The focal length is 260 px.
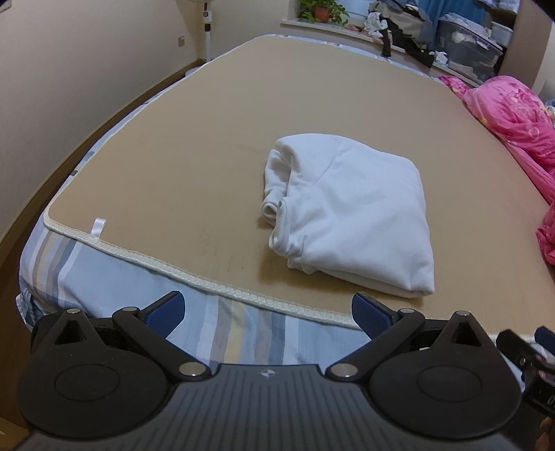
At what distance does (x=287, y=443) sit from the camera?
3.7cm

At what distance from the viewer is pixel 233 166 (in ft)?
1.416

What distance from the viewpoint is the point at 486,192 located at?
49.1 centimetres

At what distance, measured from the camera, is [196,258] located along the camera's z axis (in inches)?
12.48

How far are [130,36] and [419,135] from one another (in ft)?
5.799

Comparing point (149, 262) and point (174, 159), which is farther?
point (174, 159)

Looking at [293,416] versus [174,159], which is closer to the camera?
[293,416]

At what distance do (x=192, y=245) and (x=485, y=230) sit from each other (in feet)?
1.832

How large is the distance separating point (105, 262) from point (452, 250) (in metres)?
0.535

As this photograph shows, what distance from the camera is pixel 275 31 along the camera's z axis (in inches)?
64.07

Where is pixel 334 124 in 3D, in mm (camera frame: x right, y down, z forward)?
(156, -254, 561)

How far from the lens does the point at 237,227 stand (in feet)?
1.153

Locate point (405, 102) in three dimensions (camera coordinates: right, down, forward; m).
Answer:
(0.494, -0.466, 0.754)

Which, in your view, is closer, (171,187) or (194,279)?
(194,279)

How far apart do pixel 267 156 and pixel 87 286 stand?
0.362 meters

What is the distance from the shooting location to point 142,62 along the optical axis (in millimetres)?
1376

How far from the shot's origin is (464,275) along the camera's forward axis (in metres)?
0.328

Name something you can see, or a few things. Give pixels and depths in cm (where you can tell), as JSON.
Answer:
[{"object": "striped blue sheet", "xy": [114, 274], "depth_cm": 29.2}, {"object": "white garment", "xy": [350, 212], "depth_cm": 30.6}, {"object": "tan mat", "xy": [173, 167], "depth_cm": 42.1}, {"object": "pink quilt", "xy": [513, 115]}]
